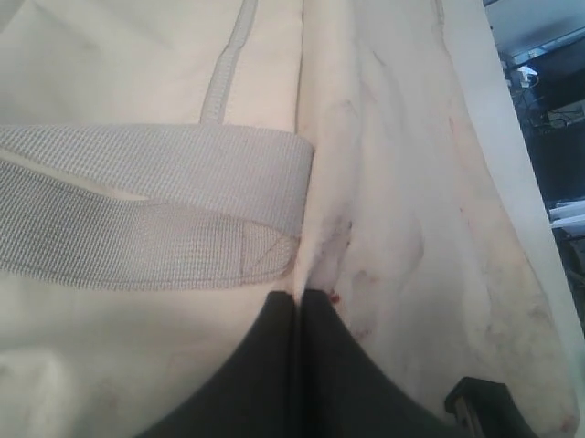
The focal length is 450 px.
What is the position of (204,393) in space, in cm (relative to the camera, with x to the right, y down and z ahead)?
(-1.3, 3.0, 6.9)

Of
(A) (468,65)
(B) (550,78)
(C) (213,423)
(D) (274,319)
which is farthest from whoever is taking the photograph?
(B) (550,78)

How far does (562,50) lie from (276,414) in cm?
300.3

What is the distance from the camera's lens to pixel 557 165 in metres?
2.533

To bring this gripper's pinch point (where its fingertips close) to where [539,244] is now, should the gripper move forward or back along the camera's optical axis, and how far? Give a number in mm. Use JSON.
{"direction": "forward", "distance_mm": 494}

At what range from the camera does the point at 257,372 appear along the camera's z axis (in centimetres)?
7.7

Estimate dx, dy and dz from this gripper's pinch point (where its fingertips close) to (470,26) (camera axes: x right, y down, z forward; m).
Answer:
(0.241, -0.266, 0.497)

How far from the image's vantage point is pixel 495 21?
6.735ft

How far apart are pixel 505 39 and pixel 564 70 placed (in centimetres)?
49.2

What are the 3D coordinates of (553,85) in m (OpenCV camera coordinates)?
(1.483, -0.645, 2.572)

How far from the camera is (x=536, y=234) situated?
611mm

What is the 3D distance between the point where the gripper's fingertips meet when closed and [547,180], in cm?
285.9

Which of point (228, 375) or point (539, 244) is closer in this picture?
point (228, 375)

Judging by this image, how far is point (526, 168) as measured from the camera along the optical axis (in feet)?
2.164

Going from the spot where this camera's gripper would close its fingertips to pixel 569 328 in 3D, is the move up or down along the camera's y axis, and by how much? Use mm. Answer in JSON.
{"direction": "down", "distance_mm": 144}

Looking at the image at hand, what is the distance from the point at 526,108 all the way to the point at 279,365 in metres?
2.914

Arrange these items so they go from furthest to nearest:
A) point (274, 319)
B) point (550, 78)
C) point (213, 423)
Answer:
point (550, 78) → point (274, 319) → point (213, 423)

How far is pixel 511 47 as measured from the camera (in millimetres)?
2471

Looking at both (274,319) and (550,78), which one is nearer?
(274,319)

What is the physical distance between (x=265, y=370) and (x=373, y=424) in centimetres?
2.2

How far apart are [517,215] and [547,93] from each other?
245.4 centimetres

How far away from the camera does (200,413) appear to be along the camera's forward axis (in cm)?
6.4

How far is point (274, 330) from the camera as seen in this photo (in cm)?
9.2

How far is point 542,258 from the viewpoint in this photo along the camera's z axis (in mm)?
606

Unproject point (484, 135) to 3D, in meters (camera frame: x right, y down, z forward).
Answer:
(0.238, -0.078, 0.557)

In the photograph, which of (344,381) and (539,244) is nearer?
(344,381)
